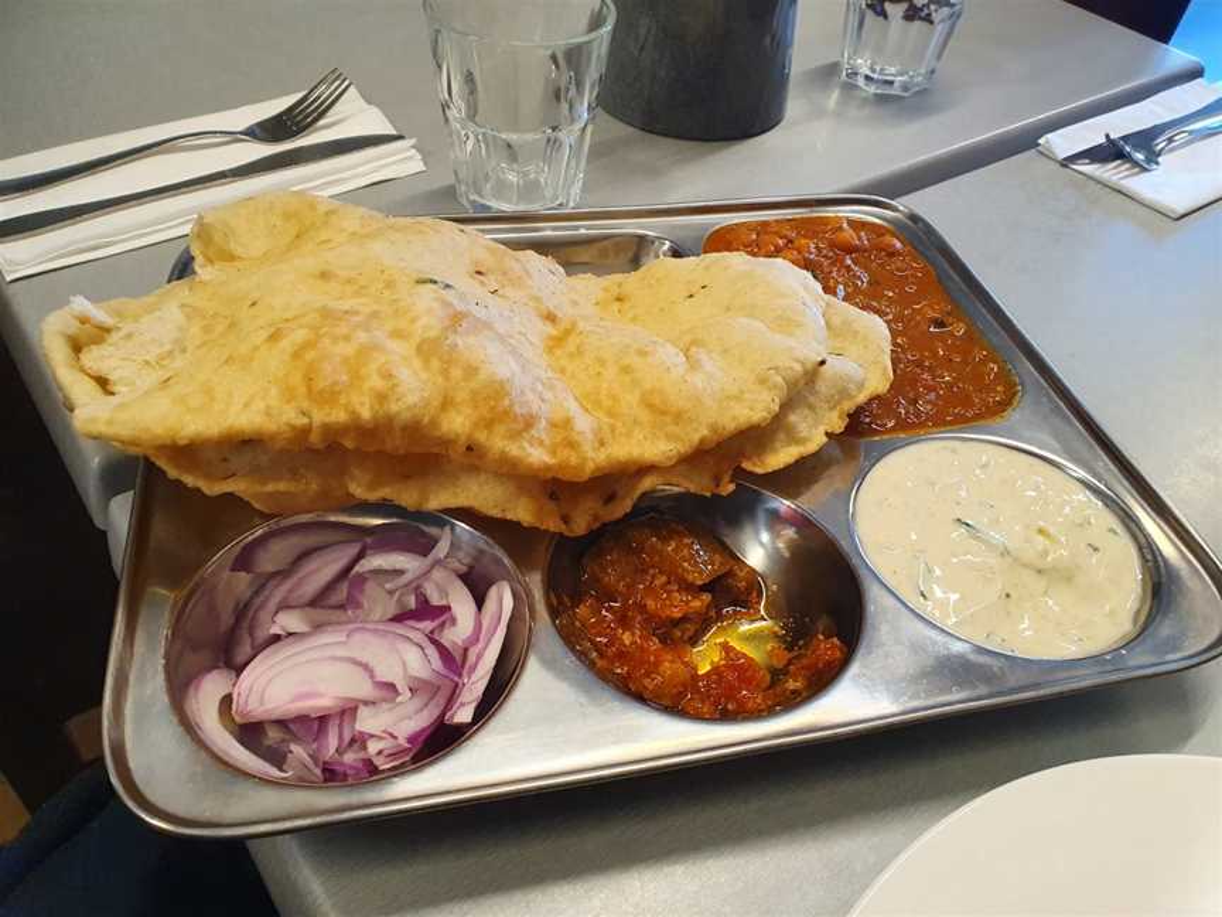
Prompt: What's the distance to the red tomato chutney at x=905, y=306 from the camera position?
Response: 569 millimeters.

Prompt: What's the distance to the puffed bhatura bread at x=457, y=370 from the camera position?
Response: 413 millimeters.

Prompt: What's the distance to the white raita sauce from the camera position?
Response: 474 millimeters.

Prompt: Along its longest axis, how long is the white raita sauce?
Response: 102 millimeters.

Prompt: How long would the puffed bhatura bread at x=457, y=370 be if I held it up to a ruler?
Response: 255 millimeters.

